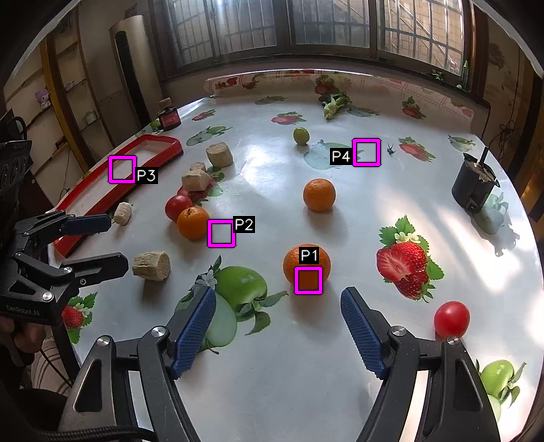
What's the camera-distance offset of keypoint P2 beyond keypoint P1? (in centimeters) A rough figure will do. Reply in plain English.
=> The offset in depth of keypoint P2 relative to keypoint P1 is 7cm.
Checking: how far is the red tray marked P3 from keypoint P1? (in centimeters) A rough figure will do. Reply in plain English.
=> From the red tray marked P3 to keypoint P1 it is 50cm.
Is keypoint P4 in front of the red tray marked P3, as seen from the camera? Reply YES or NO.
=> YES
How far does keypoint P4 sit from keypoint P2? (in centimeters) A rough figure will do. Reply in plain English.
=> The estimated distance from keypoint P4 to keypoint P2 is 25cm.
